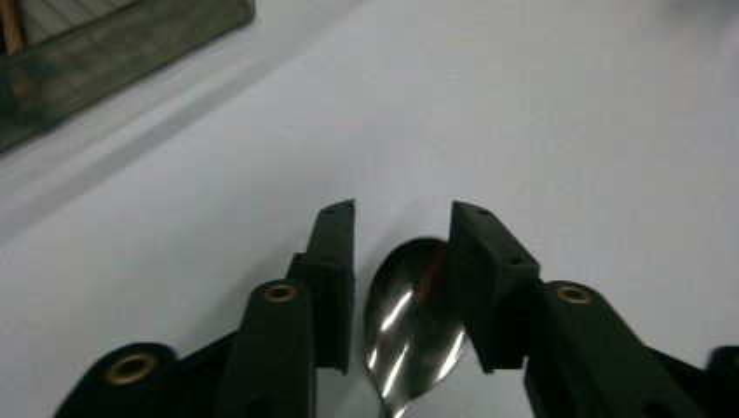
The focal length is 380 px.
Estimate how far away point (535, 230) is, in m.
0.157
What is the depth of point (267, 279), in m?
0.134
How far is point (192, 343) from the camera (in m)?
0.121
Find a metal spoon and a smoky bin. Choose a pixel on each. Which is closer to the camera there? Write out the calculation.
Metal spoon: at (410, 337), depth: about 10.7 cm
Smoky bin: at (107, 65), depth: about 14.7 cm
Compare the depths: 10.7 < 14.7
Closer: metal spoon
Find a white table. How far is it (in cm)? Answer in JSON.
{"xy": [565, 105], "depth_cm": 19.4}
